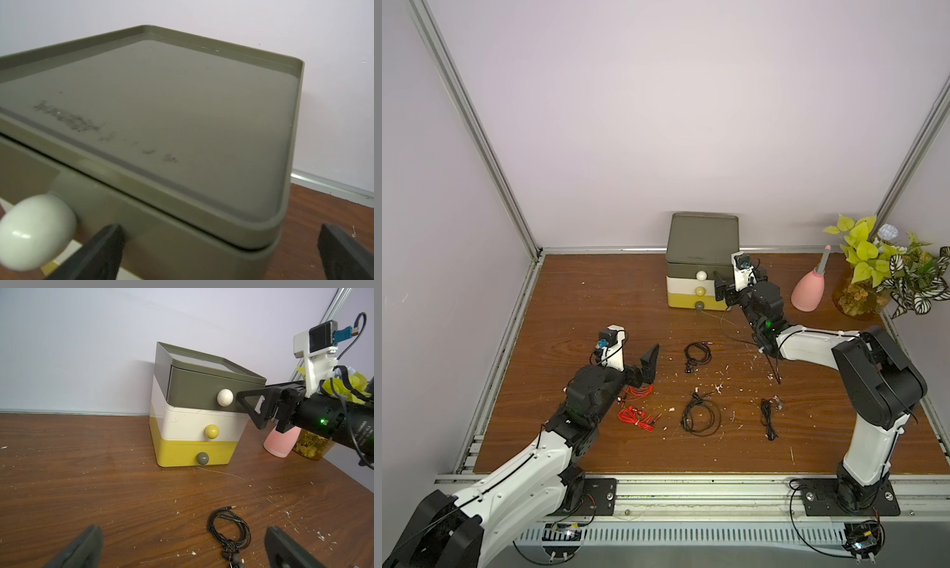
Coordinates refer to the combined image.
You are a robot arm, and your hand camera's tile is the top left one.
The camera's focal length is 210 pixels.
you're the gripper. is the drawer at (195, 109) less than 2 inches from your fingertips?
Nope.
